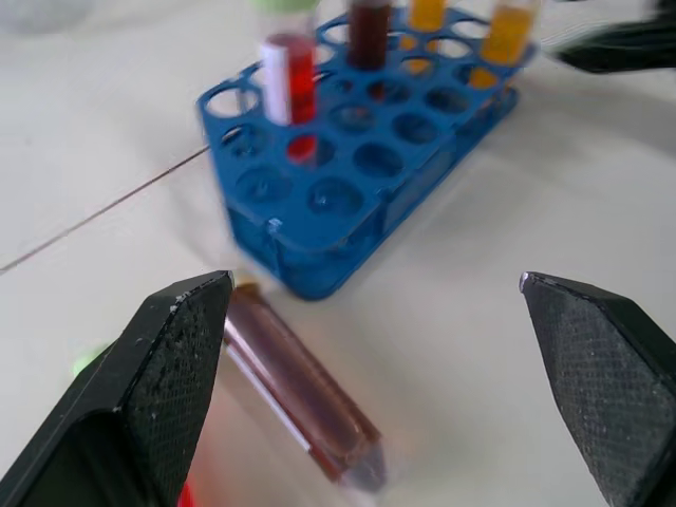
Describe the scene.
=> A blue rack holding tubes of red, dark and orange liquid stands on a pale surface. A tube of brownish-red liquid lies in front of it, near the gripper's black fingers. Part of something with red and green on it shows behind the left finger.
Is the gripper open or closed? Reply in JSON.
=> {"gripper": "open"}
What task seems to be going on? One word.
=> Sorting
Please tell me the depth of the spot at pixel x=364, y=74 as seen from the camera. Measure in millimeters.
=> 269 mm
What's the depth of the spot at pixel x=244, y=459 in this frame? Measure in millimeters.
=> 183 mm
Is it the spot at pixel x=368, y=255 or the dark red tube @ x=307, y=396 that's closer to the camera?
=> The dark red tube @ x=307, y=396
